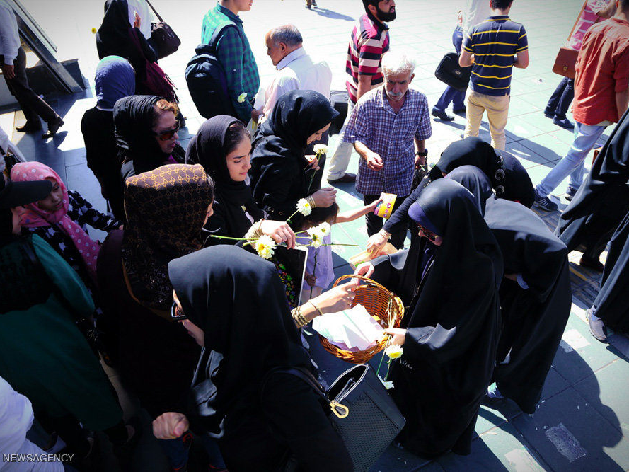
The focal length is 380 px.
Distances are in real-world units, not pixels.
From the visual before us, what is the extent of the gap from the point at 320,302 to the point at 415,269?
90 cm

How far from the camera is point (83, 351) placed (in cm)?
233

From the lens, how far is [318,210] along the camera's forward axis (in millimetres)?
3080

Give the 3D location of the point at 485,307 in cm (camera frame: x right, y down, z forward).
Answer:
(97, 41, 221)

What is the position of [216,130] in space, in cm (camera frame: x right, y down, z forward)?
(-66, -71, 253)

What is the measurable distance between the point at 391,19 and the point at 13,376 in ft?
17.8

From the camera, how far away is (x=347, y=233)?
4.79m

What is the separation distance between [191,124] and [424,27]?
847cm

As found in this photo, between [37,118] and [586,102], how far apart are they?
8.59 metres

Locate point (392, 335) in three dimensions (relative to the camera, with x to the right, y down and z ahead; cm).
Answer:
(51, 65, 251)

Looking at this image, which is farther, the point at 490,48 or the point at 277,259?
the point at 490,48

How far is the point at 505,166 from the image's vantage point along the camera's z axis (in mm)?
3170

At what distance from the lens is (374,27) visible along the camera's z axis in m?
5.01

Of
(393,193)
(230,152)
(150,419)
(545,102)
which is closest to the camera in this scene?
(230,152)

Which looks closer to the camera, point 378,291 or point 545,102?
point 378,291

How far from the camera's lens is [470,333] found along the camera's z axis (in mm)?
2270

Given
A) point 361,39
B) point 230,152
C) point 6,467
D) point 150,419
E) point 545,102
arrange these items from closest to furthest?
1. point 6,467
2. point 230,152
3. point 150,419
4. point 361,39
5. point 545,102

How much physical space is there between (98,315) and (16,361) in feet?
1.85

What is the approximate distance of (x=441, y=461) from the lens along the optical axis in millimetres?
2824

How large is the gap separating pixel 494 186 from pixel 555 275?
931 millimetres

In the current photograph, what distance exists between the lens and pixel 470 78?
5.66 m

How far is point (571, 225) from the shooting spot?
4211 millimetres

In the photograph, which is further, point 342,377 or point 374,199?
point 374,199
